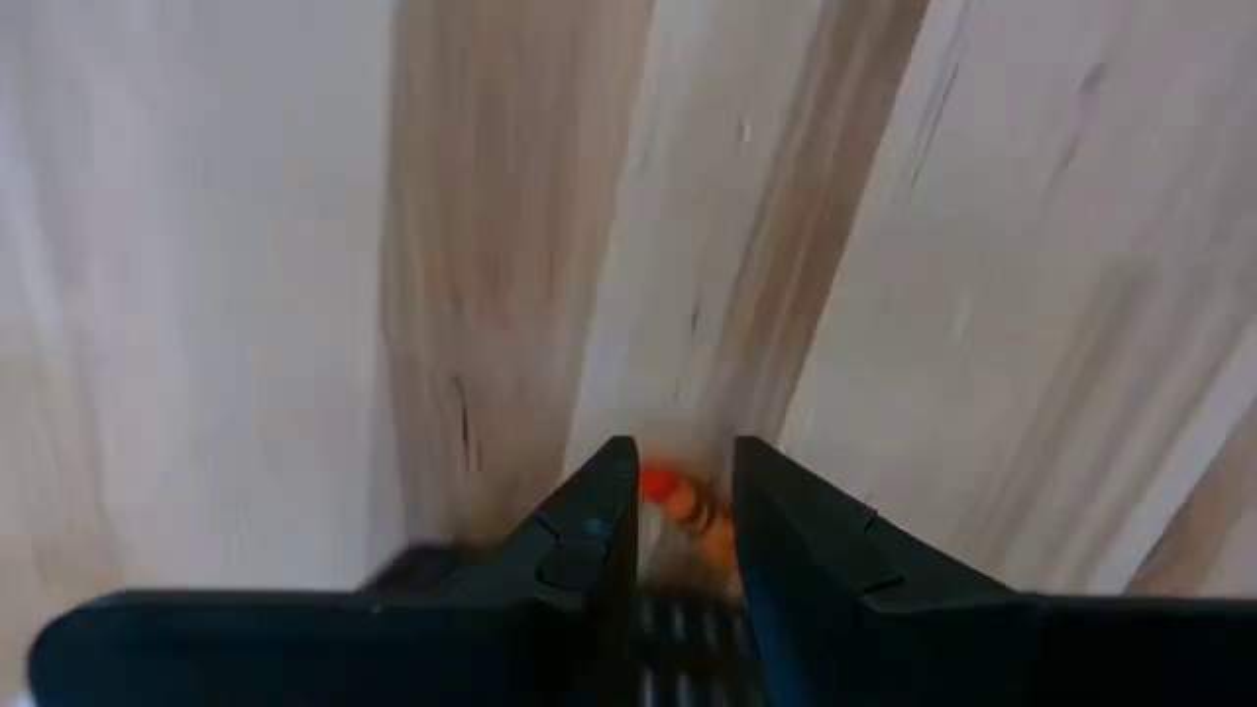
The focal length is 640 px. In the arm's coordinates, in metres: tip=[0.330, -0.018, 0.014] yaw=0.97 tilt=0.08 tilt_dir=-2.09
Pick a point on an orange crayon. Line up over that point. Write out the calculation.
Orange crayon: pixel (664, 489)
Going straight down, the gripper lands at: (691, 406)
Error right in the image ~ -0.006 m
Error up in the image ~ -0.018 m
Image right, in the arm's axes = (cos(yaw), sin(yaw)) = (cos(0.97), sin(0.97)) = (0.565, 0.825)
Image up, in the arm's axes = (-sin(yaw), cos(yaw)) = (-0.825, 0.565)
Move = error right * image right + error up * image up = -0.006 * (0.565, 0.825) + (-0.018) * (-0.825, 0.565) = (0.011, -0.015) m
Goal = tip + move = (0.330, -0.018) + (0.011, -0.015) = (0.341, -0.033) m
Length of the move = sqrt(0.011**2 + (-0.015)**2) = 0.019 m
Lined up before moving (within 0.02 m)? 0.019 < 0.02, so yes
